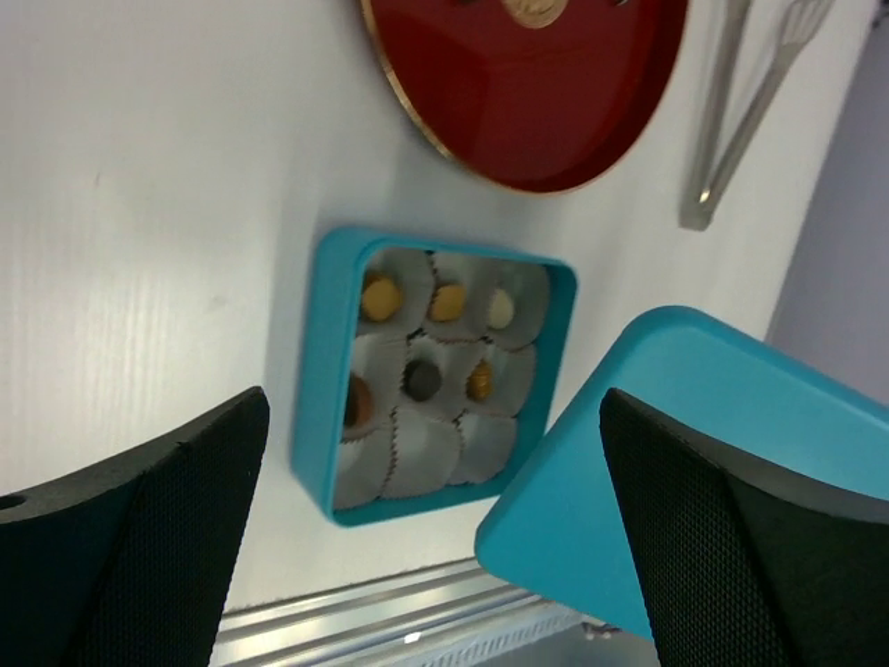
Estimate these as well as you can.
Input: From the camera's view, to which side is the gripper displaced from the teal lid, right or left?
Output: Left.
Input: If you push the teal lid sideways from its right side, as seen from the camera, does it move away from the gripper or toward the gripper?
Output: Toward the gripper.
